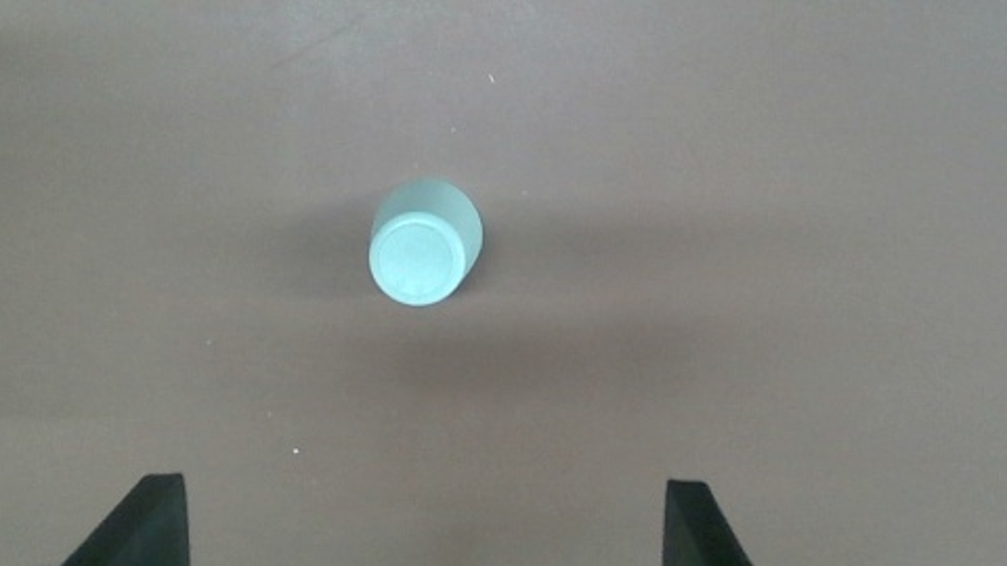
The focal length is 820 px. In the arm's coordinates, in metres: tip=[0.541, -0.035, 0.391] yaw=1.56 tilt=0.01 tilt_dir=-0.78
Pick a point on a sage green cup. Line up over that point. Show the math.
Sage green cup: at (424, 244)
Where the gripper would land: (469, 233)
Error right in the picture ≈ -0.026 m
Error up in the picture ≈ -0.001 m
Picture right, in the arm's axes = (cos(yaw), sin(yaw)) = (cos(1.56), sin(1.56)) = (0.011, 1.000)
Picture up, in the arm's axes = (-sin(yaw), cos(yaw)) = (-1.000, 0.011)
Move = error right × picture right + error up × picture up = -0.026 × (0.011, 1.000) + (-0.001) × (-1.000, 0.011) = (0.001, -0.026) m
New position = tip + move = (0.541, -0.035) + (0.001, -0.026) = (0.542, -0.061) m
Distance to move = √(0.001² + (-0.026)²) = 0.026 m
Lined up before the move (within 0.02 m)? 0.026 ≥ 0.02, so no
